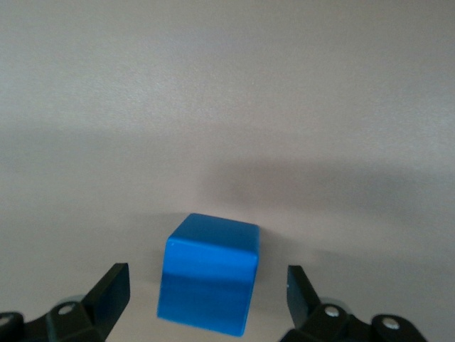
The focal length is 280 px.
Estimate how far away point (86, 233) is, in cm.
20.1
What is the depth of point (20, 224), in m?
0.207
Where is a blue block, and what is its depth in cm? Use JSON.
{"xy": [212, 252], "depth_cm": 14.2}
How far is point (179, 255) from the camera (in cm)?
14.3
